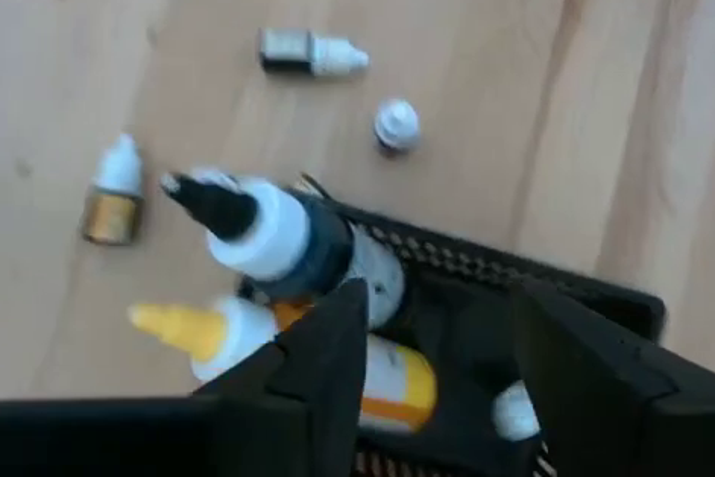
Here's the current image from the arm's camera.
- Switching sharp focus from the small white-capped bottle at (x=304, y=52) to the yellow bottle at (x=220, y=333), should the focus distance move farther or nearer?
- Nearer
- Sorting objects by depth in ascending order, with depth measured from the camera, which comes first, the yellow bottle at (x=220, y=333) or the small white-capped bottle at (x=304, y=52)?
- The yellow bottle
